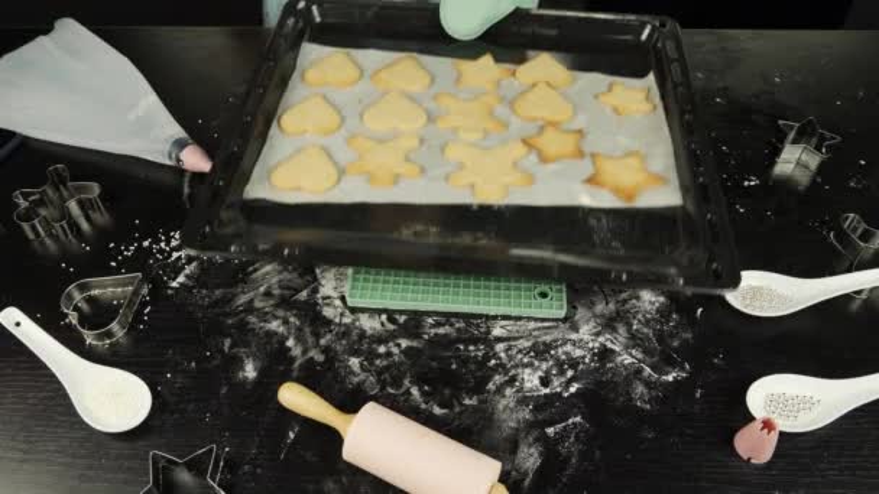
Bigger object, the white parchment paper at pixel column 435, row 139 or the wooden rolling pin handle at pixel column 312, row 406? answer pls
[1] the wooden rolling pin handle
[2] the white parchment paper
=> 2
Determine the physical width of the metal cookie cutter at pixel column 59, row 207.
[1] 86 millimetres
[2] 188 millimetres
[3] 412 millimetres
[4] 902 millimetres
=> 1
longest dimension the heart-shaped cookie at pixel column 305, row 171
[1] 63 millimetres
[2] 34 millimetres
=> 1
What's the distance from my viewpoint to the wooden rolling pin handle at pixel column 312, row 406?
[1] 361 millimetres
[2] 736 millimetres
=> 2
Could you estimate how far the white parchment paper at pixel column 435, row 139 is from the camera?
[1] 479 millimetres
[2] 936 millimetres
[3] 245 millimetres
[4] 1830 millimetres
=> 2
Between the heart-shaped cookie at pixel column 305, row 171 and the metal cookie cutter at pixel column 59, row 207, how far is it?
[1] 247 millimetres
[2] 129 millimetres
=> 1
